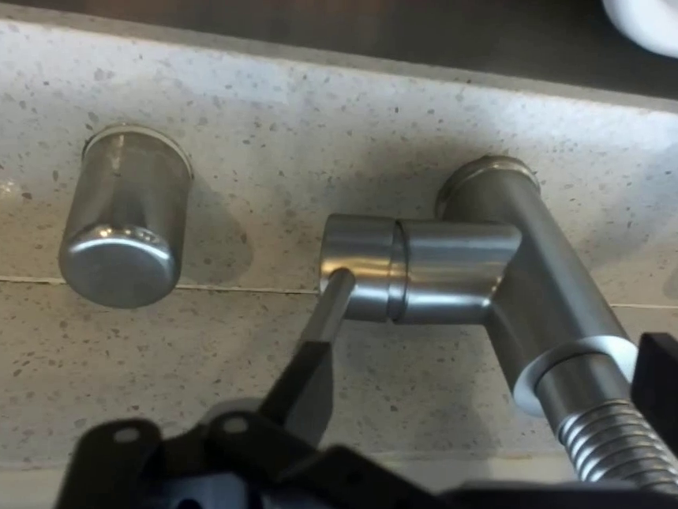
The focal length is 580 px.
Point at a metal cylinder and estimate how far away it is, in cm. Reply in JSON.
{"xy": [123, 221], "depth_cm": 20.7}
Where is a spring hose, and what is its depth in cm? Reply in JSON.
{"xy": [617, 443], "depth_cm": 17.9}
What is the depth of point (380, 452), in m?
0.257
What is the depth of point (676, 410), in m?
0.138
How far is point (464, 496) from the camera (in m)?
0.090
